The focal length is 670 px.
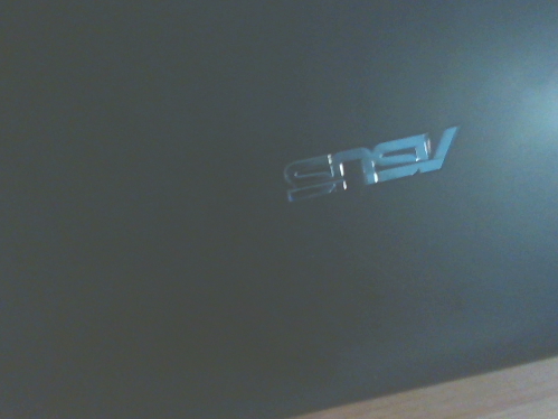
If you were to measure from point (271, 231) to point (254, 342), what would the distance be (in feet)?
0.110

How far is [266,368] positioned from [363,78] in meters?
0.092

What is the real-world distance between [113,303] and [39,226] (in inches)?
1.23

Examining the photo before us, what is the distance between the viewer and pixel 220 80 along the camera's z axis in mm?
204

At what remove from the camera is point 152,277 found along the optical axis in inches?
7.90

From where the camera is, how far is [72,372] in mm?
198

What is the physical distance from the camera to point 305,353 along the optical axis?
0.204 metres

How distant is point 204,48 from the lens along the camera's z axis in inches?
8.01

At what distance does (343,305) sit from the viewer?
0.674 feet

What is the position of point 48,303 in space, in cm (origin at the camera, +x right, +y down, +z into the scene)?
(-6.8, 2.8, 19.8)

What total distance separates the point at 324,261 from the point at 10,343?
96mm

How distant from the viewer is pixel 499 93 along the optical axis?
0.697 feet

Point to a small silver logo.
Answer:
[369,164]

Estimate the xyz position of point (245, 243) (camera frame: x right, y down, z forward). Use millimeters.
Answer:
(-10, 10, 203)

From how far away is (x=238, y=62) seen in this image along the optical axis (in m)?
0.204
